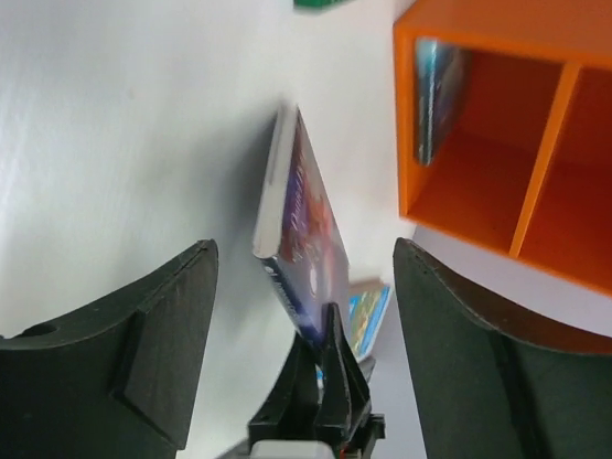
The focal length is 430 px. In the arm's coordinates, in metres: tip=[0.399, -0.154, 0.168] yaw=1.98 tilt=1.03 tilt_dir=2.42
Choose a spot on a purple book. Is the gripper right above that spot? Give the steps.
Purple book: at (299, 246)
Where the gripper would land: (68, 157)
Error right in the picture ≈ 0.099 m
Error up in the picture ≈ -0.084 m
Picture right, in the arm's axes = (cos(yaw), sin(yaw)) = (cos(1.98), sin(1.98)) = (-0.398, 0.917)
Picture up, in the arm's axes = (-sin(yaw), cos(yaw)) = (-0.917, -0.398)
Move = error right × picture right + error up × picture up = 0.099 × (-0.398, 0.917) + (-0.084) × (-0.917, -0.398) = (0.038, 0.124) m
Goal = tip + move = (0.399, -0.154) + (0.038, 0.124) = (0.437, -0.030) m
Length of the move = √(0.038² + 0.124²) = 0.130 m
Lined up (within 0.02 m)? 0.130 ≥ 0.02, so no
